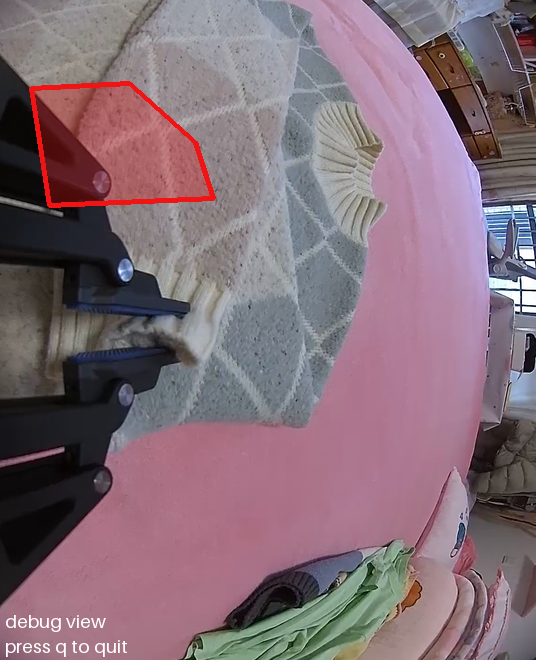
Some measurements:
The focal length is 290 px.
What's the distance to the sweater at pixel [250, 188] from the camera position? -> 16.1 centimetres
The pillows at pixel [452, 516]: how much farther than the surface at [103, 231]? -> 58.9 centimetres
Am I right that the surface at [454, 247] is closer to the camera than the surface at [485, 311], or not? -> yes
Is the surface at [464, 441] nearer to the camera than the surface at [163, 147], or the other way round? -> the surface at [163, 147]
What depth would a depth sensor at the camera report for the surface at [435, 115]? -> 53.2 centimetres
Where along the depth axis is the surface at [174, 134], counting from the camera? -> 12.4 centimetres
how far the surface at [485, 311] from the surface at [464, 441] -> 50.2 centimetres
